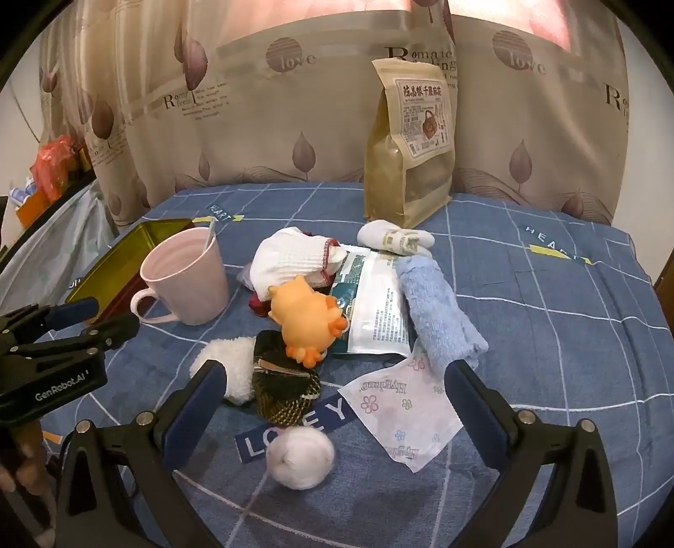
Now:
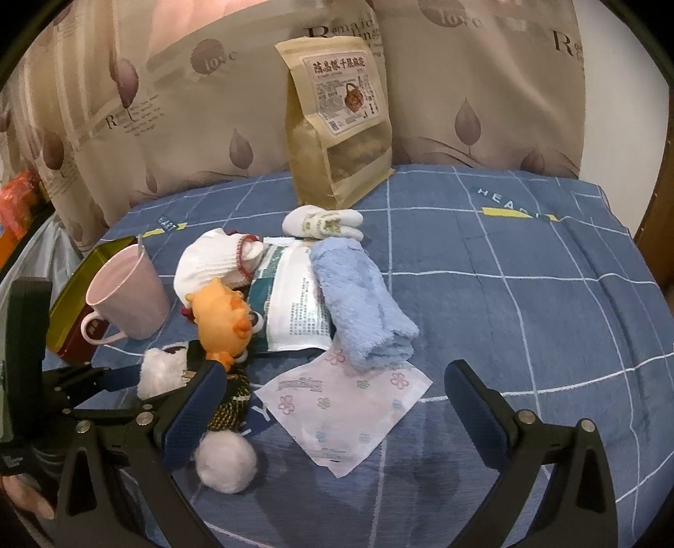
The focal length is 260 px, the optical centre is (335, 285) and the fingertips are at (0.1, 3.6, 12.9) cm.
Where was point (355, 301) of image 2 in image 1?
[443, 315]
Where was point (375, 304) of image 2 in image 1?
[458, 320]
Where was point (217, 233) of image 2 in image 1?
[296, 232]
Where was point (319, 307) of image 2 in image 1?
[401, 317]
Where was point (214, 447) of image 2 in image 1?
[297, 442]
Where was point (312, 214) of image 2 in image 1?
[394, 230]
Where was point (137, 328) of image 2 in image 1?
[192, 312]
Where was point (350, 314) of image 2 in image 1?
[440, 326]
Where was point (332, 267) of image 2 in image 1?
[421, 282]
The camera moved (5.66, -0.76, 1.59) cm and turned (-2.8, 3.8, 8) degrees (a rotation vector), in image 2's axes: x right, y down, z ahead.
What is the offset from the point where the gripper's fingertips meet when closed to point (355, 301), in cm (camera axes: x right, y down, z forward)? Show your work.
In image 1: (443, 315)
Lens distortion: too large to triangulate
Estimated depth ≈ 16.9 cm
Right of the camera = (x − centre x) × depth ÷ focal length = (355 − 335) × 16.9 ÷ 260 = 1.3 cm
Down from the camera = (y − centre y) × depth ÷ focal length = (301 − 285) × 16.9 ÷ 260 = 1.0 cm
From the fingertips = (right, down, depth) − fingertips = (1.3, 1.0, 16.9) − (0.1, 3.6, 12.9) = (1.2, -2.6, 4.0) cm
Is that point where the fingertips would close? no
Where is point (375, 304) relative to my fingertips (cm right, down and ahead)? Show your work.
In image 1: (458, 320)
Lens distortion: too large to triangulate
Estimated depth ≈ 17.1 cm
Right of the camera = (x − centre x) × depth ÷ focal length = (375 − 335) × 17.1 ÷ 260 = 2.6 cm
Down from the camera = (y − centre y) × depth ÷ focal length = (304 − 285) × 17.1 ÷ 260 = 1.2 cm
From the fingertips = (right, down, depth) − fingertips = (2.6, 1.2, 17.1) − (0.1, 3.6, 12.9) = (2.5, -2.4, 4.2) cm
Is that point where the fingertips would close? no
